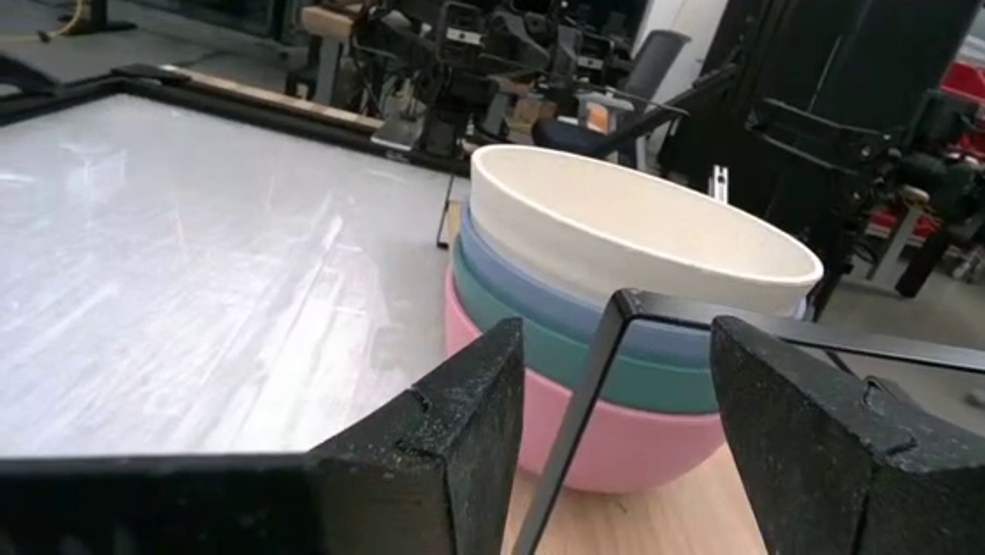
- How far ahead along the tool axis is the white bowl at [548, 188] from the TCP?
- ~19.5 cm.
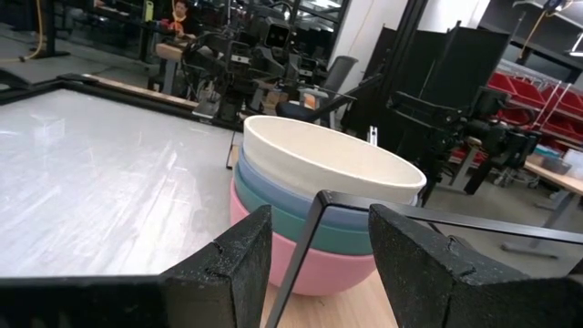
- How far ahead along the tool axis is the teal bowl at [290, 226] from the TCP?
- ~9.0 cm.
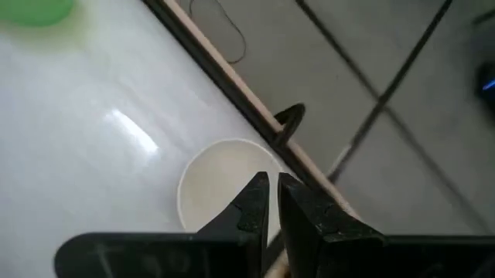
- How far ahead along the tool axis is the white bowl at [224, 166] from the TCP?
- ~27.4 cm.
